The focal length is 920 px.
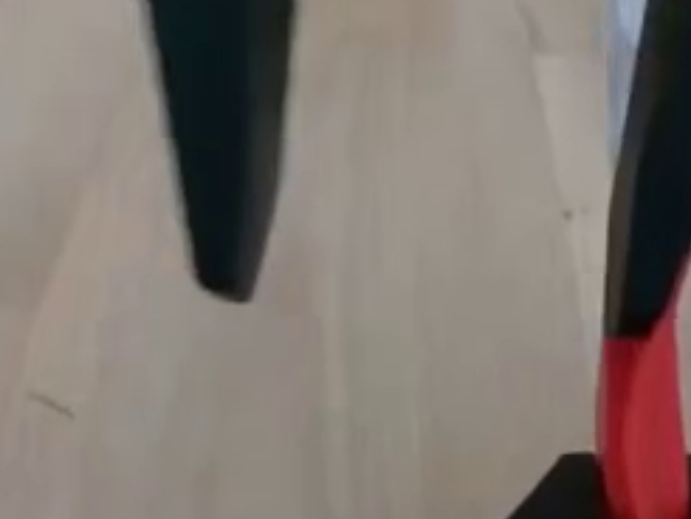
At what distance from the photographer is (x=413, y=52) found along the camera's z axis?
13.52 inches

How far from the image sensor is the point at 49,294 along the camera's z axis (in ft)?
0.816

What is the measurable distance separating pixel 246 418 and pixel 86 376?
3.9cm

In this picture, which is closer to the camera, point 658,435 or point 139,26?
point 658,435

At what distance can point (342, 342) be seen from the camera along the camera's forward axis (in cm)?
24.1

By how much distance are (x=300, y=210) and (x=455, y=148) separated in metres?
0.060

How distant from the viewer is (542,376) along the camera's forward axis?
0.773 ft

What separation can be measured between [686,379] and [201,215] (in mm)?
179

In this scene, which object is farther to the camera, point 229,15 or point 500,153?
point 500,153

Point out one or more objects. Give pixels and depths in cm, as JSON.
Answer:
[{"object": "slim red utensil", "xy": [641, 430], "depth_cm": 8.8}]

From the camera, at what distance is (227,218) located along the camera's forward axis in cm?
9.6

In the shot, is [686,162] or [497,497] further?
[497,497]

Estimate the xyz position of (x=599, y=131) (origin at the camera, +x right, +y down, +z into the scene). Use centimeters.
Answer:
(9.0, -4.6, 31.8)

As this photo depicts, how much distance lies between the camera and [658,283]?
0.090m

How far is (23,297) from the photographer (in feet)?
0.812

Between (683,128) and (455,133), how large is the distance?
0.727ft

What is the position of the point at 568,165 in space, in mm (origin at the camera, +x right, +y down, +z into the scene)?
(75, -32, 301)

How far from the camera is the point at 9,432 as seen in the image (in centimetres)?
21.8
